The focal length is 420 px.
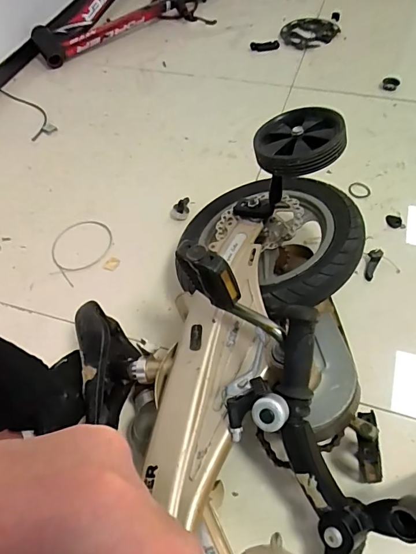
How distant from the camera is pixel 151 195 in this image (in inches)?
34.70

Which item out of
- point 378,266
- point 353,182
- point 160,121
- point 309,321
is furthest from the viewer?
point 160,121

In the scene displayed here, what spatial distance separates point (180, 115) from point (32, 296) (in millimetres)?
554

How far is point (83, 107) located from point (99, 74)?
0.151 m

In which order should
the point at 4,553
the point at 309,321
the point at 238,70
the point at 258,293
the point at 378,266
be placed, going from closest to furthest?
1. the point at 4,553
2. the point at 309,321
3. the point at 258,293
4. the point at 378,266
5. the point at 238,70

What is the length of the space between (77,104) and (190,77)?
1.005 feet

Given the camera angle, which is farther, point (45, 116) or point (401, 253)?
point (45, 116)

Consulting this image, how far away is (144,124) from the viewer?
3.356 ft

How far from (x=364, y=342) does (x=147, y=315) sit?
0.355m

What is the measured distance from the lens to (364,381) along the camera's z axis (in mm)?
602

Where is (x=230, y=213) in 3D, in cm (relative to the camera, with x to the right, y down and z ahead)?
(3.7, -10.3, 67.5)

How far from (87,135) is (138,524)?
1022 millimetres

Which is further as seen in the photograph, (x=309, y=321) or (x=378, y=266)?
(x=378, y=266)

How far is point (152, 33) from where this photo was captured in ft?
4.324

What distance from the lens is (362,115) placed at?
98.6cm

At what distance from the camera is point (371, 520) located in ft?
1.516

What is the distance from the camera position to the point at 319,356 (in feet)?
1.740

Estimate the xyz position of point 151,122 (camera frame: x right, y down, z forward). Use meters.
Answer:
(-0.139, -0.380, 1.022)

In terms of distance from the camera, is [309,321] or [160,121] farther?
[160,121]

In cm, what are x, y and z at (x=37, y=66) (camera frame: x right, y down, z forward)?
(-48.4, -60.1, 119.0)

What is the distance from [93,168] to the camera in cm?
95.2

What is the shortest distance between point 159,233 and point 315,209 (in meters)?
0.302

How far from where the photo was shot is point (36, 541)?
0.348 ft
